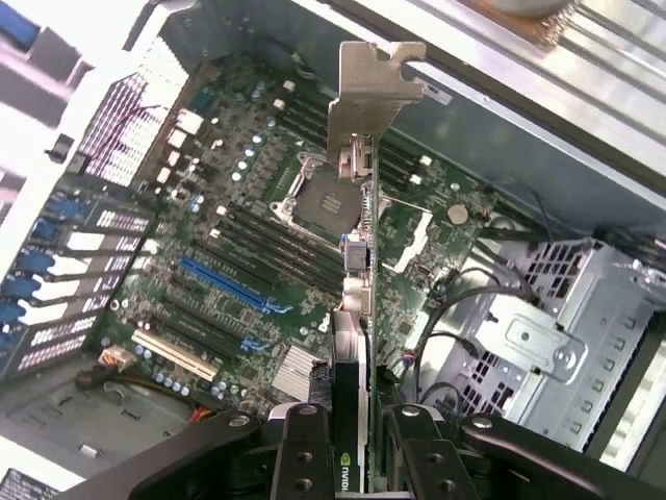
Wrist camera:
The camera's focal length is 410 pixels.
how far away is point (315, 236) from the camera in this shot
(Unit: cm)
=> 39.8 centimetres.
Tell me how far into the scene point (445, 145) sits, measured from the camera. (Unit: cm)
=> 37.0 centimetres.
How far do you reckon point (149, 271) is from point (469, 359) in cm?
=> 33.1 centimetres.
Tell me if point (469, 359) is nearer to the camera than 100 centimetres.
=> Yep.
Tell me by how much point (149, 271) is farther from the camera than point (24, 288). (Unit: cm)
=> 12.1 centimetres.
